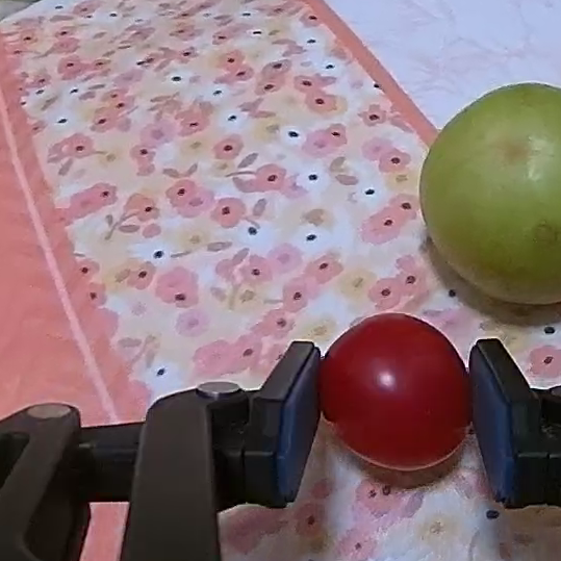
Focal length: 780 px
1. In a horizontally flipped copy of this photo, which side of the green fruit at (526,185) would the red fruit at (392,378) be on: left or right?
right
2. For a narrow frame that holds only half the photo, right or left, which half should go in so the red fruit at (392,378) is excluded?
left
